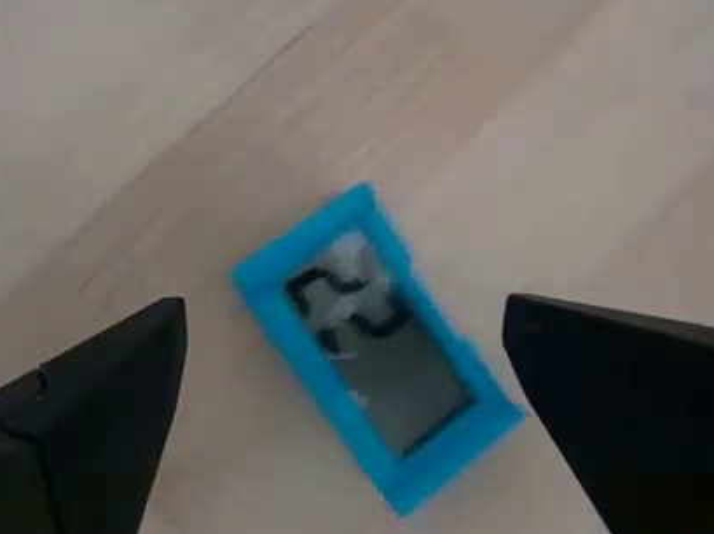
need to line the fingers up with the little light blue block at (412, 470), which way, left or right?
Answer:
right
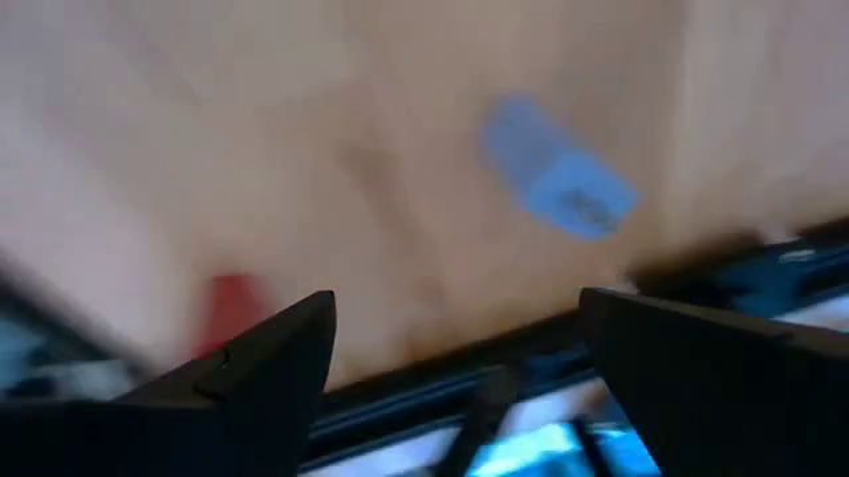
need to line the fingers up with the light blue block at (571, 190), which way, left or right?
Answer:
right
